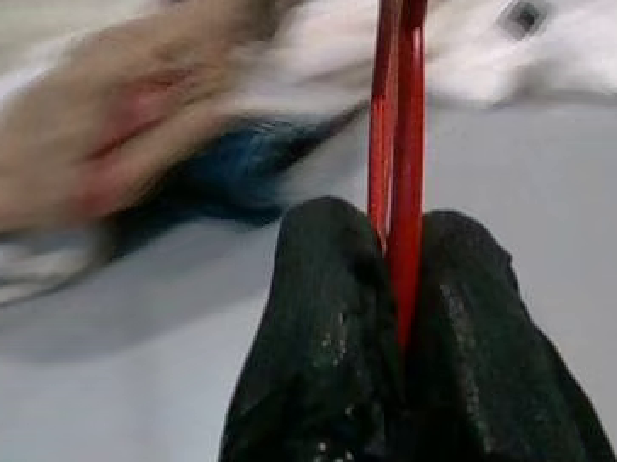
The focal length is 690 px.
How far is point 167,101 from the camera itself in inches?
11.99

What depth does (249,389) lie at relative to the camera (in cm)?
6.6

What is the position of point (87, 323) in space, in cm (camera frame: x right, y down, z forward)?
(-9.3, 3.9, 29.8)

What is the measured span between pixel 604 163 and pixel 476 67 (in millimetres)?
124

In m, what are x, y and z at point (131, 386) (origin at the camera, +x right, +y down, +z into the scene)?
(-0.065, 0.057, 0.261)

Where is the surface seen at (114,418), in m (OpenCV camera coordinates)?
(-0.068, 0.066, 0.250)

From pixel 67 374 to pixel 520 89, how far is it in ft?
0.92

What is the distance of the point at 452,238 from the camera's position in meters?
0.08

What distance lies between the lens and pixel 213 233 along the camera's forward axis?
33.4cm

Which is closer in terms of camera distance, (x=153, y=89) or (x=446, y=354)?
(x=446, y=354)

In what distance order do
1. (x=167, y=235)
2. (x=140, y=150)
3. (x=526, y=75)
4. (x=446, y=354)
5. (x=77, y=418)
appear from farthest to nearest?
(x=526, y=75) → (x=167, y=235) → (x=140, y=150) → (x=77, y=418) → (x=446, y=354)

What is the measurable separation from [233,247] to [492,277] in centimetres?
25.4

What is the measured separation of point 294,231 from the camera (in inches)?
3.22

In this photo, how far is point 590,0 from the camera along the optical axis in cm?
45.6

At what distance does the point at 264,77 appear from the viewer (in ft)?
1.15

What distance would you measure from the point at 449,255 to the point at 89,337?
242 mm

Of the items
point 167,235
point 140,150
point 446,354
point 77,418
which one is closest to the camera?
point 446,354

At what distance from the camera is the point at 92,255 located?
332 millimetres

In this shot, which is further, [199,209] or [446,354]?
[199,209]

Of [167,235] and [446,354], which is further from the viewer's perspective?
[167,235]

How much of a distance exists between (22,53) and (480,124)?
0.26 metres

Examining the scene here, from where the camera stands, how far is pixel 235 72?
0.34 m

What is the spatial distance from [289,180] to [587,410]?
0.30 metres
